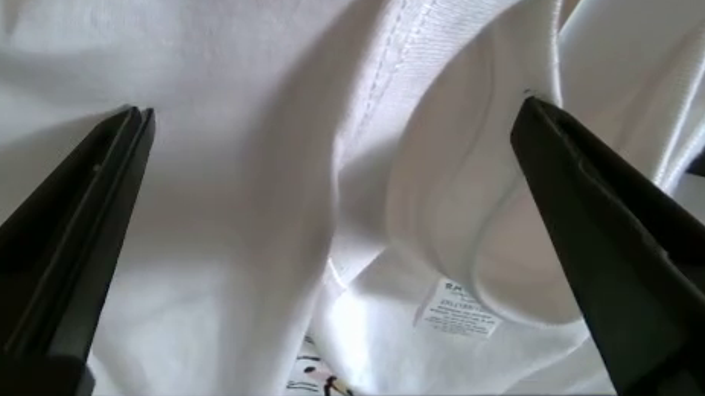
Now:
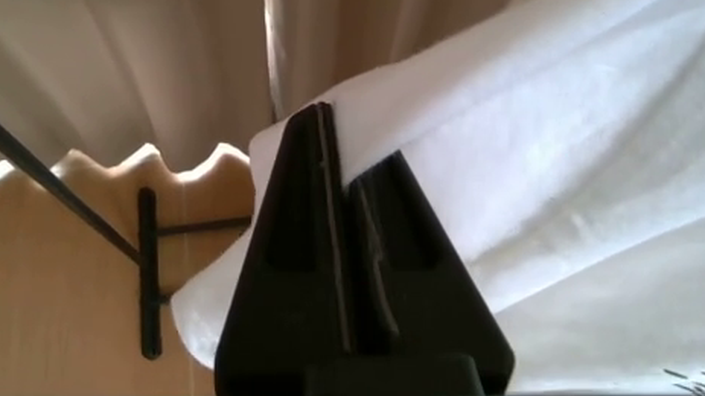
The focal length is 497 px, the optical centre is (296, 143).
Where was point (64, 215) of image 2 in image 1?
out of view
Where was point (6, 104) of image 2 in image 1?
out of view
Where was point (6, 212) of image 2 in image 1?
out of view
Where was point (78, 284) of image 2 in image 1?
out of view
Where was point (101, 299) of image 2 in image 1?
out of view
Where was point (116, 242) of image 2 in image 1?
out of view
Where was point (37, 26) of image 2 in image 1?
out of view
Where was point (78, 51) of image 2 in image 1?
out of view
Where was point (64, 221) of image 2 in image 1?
out of view
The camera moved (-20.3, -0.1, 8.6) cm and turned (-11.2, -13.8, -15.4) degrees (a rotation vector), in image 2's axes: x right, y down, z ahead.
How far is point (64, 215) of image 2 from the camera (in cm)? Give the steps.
Match in image 1: out of view, so can't triangulate
Estimated depth ≈ 131.0 cm
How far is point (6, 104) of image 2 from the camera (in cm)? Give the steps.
Match in image 1: out of view, so can't triangulate
Estimated depth ≈ 103.6 cm
